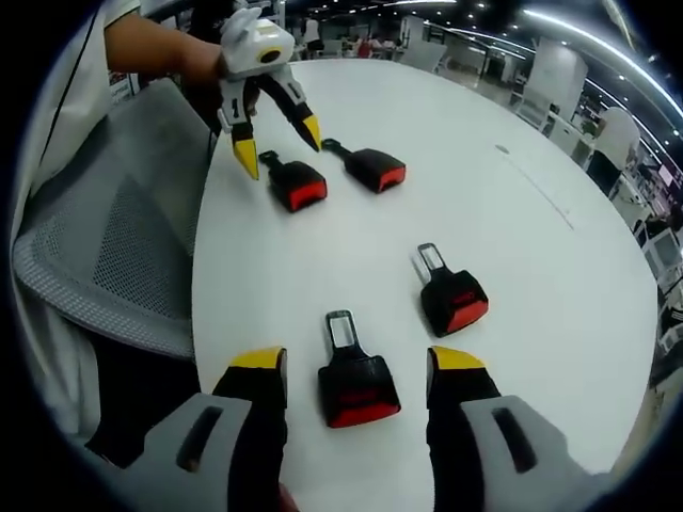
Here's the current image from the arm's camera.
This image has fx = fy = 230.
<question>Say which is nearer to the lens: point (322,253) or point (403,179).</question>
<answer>Point (322,253).</answer>
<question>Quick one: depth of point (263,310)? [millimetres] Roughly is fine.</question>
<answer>185 millimetres.</answer>
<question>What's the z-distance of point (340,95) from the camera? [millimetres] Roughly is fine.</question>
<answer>519 millimetres.</answer>
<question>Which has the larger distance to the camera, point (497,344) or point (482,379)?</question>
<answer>Point (497,344).</answer>
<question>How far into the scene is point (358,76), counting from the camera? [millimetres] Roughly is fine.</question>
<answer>675 millimetres.</answer>
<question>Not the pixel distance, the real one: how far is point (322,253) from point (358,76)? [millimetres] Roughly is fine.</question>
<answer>829 millimetres.</answer>
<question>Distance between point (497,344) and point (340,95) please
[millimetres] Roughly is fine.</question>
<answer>658 millimetres.</answer>
